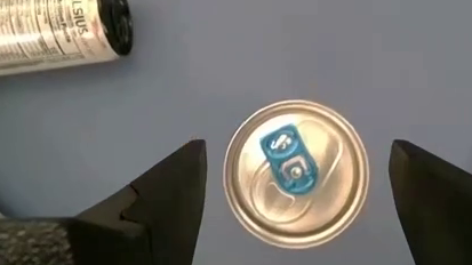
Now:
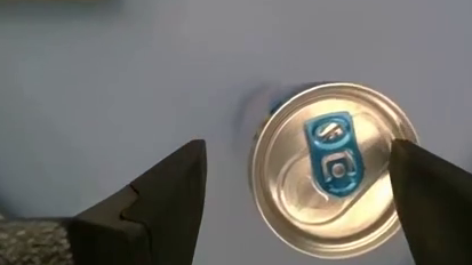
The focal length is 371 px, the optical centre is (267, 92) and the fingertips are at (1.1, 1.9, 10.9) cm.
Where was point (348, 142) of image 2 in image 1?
[298, 148]
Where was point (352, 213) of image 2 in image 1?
[315, 209]
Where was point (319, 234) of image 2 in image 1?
[288, 234]
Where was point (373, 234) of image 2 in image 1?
[335, 230]
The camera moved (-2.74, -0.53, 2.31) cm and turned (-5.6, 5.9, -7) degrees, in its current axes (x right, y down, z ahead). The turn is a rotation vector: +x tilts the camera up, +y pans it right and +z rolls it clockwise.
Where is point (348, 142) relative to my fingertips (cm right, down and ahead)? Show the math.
In image 1: (298, 148)
Lens distortion: small
With the camera's turn undone = (298, 148) rotated by (5.6, -5.9, 7) degrees = (255, 112)
Parallax in x = 255 - 348 = -93 px
Pixels from centre = 255 - 267 = -12 px
Depth = (focal length * move right - pixels from centre * move ahead) / parallax = (371 * (-2.74) - (-12) * 2.31) / (-93) = (-1016.54 - (-27.72)) / (-93) = -988.82 / (-93) = 10.6 cm
Right of the camera = (x - centre x) * depth / focal length = (348 - 267) * 10.6 / 371 = 2.3 cm
Down from the camera = (y - centre y) * depth / focal length = (142 - 92) * 10.6 / 371 = 1.4 cm
Offset = (right, down, depth) - fingertips = (2.3, 1.4, 10.6) - (1.1, 1.9, 10.9) = (1.2, -0.5, -0.3) cm
Is that point where the fingertips would close? yes
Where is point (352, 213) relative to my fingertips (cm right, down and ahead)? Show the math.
In image 1: (315, 209)
Lens distortion: small
With the camera's turn undone = (315, 209) rotated by (5.6, -5.9, 7) degrees = (264, 172)
Parallax in x = 264 - 352 = -88 px
Pixels from centre = 264 - 267 = -3 px
Depth = (focal length * move right - pixels from centre * move ahead) / parallax = (371 * (-2.74) - (-3) * 2.31) / (-88) = (-1016.54 - (-6.93)) / (-88) = -1009.61 / (-88) = 11.5 cm
Right of the camera = (x - centre x) * depth / focal length = (352 - 267) * 11.5 / 371 = 2.6 cm
Down from the camera = (y - centre y) * depth / focal length = (213 - 92) * 11.5 / 371 = 3.8 cm
Offset = (right, down, depth) - fingertips = (2.6, 3.8, 11.5) - (1.1, 1.9, 10.9) = (1.5, 1.9, 0.6) cm
Is that point where the fingertips would close? no
